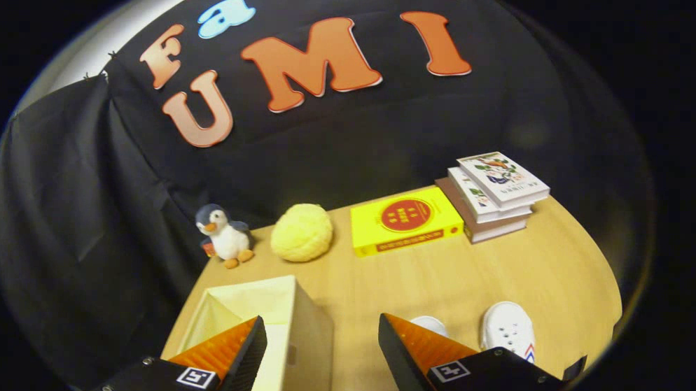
What's the camera depth reading for the yellow book @ 404,221?
around 524 mm
does the toy penguin @ 225,235 exceed 800 mm in distance from the camera
Answer yes or no.
no
For my depth test, please say which of the surface at 313,341 and the yellow ball @ 302,233 is the farther object.
the yellow ball @ 302,233
Range to the surface at 196,272?
around 868 mm
depth from camera for the surface at 491,100
around 601 mm
How far away does the surface at 323,374 sit from the point where this was shot?
around 230 mm
